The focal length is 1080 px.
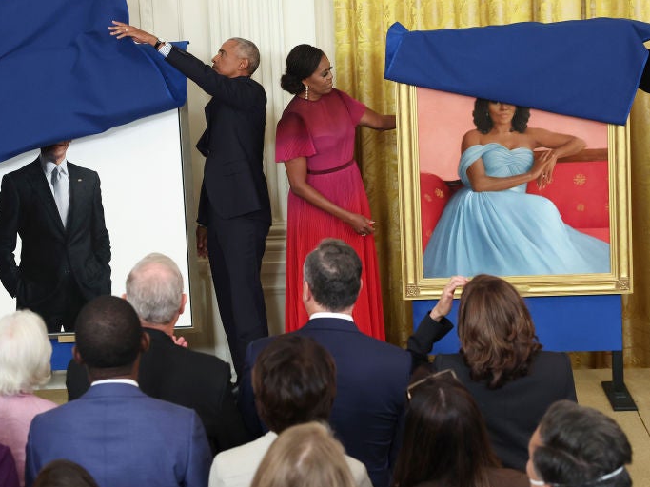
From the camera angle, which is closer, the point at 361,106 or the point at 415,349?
the point at 415,349

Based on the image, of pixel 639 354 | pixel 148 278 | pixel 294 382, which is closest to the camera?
pixel 294 382

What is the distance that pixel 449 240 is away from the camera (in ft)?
16.3

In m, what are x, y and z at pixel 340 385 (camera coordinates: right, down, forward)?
(0.04, 0.39, 2.96)

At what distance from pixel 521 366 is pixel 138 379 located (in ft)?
3.53

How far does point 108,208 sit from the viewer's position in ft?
16.8

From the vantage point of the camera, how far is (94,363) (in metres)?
2.68

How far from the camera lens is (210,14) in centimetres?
580

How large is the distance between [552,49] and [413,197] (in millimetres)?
901

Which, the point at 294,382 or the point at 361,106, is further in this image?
the point at 361,106

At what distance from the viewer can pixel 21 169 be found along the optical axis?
16.7ft

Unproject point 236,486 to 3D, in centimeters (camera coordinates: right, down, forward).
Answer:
(-21, 57, 252)

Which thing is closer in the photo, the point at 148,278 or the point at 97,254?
the point at 148,278

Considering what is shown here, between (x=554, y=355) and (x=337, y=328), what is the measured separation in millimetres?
615

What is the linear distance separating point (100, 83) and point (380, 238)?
71.6 inches

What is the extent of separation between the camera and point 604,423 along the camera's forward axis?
2204 mm

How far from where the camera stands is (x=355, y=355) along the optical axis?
301 centimetres

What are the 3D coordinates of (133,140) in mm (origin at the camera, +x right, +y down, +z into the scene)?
(-906, -489, 5082)

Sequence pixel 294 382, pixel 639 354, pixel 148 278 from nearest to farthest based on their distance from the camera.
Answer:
1. pixel 294 382
2. pixel 148 278
3. pixel 639 354

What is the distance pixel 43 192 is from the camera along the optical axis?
5.11m

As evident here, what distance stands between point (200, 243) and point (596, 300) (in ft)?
6.72

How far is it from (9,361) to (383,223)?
3306 mm

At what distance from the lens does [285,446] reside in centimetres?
205
